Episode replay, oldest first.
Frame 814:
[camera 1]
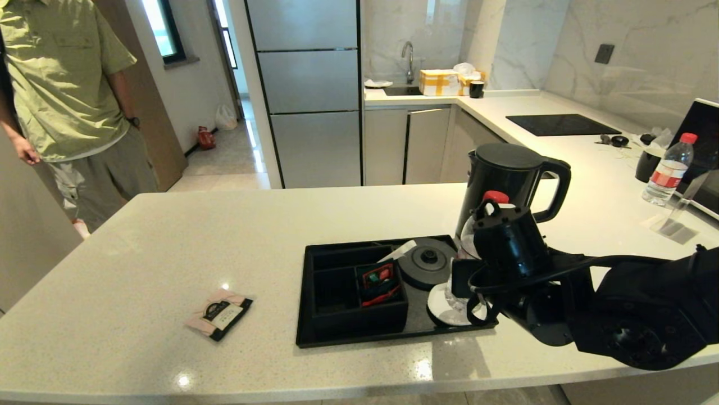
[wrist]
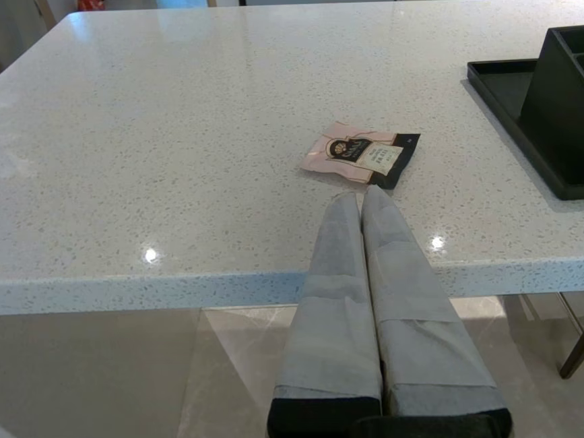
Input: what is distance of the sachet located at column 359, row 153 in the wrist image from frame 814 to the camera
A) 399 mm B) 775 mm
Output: A
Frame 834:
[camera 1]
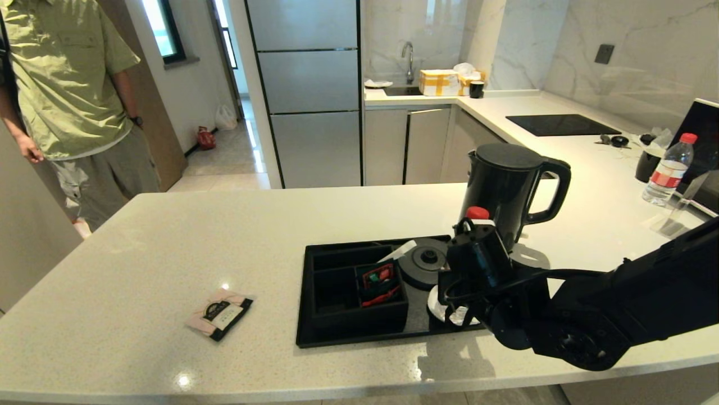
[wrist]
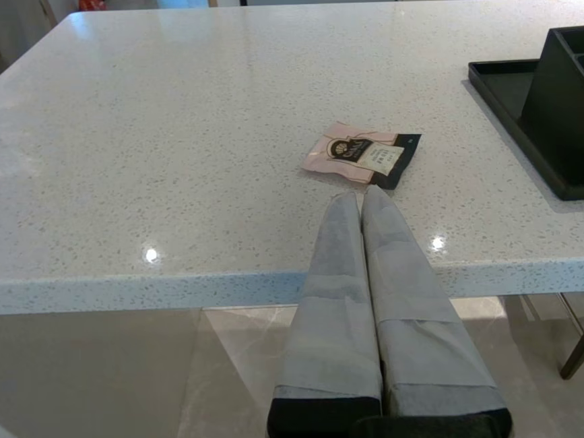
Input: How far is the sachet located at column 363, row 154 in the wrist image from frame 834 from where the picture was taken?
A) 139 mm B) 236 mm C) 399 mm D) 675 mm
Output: C
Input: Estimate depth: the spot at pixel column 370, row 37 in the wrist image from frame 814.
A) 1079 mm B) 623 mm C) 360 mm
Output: B
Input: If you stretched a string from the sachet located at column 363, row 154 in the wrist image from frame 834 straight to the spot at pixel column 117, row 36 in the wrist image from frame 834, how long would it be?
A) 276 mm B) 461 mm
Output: B
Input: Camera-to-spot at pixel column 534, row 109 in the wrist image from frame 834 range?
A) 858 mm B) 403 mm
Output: B
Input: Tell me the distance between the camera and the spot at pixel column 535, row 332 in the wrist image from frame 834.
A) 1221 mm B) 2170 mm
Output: A
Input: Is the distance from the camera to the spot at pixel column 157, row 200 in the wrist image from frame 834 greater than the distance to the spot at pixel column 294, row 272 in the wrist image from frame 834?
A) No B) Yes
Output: B
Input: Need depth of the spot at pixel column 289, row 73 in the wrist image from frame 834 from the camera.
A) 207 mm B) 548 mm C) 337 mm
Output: B
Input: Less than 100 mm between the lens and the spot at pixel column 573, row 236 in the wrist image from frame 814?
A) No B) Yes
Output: A
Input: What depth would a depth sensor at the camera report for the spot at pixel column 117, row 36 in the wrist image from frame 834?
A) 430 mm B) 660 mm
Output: B
